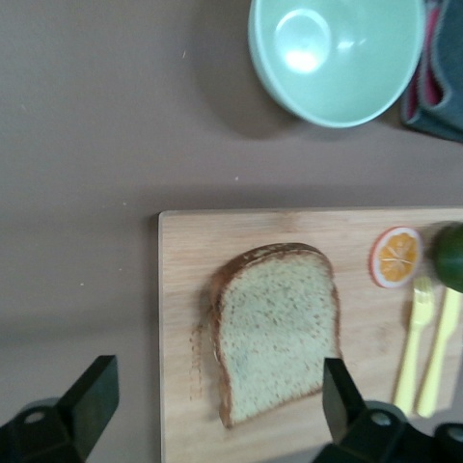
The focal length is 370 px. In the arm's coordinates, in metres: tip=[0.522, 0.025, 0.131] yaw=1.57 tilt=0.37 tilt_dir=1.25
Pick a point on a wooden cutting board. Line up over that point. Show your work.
Wooden cutting board: pixel (189, 288)
Where the gripper would land: (175, 278)
Error right in the picture ≈ 0.010 m
Error up in the picture ≈ -0.010 m
Picture right, in the arm's axes = (cos(yaw), sin(yaw)) = (cos(1.57), sin(1.57)) = (0.001, 1.000)
Picture up, in the arm's axes = (-sin(yaw), cos(yaw)) = (-1.000, 0.001)
Move = error right · picture right + error up · picture up = 0.010 · (0.001, 1.000) + (-0.010) · (-1.000, 0.001) = (0.010, 0.010) m
New position = tip + move = (0.522, 0.025) + (0.010, 0.010) = (0.532, 0.035) m
Length of the move = √(0.010² + 0.010²) = 0.014 m
Lined up before the move (within 0.02 m)? 0.014 < 0.02, so yes
